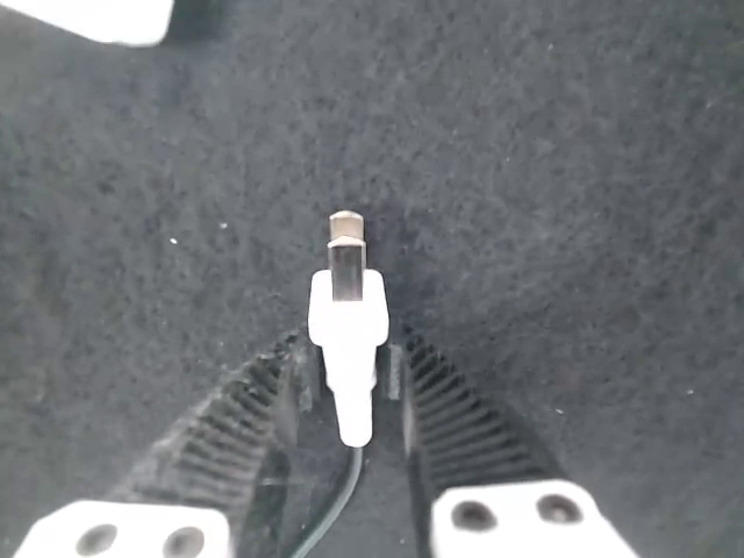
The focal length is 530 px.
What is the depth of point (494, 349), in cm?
11.7
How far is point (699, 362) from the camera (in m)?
0.119
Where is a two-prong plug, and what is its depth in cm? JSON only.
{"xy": [347, 315], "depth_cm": 10.0}
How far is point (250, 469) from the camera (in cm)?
8.3
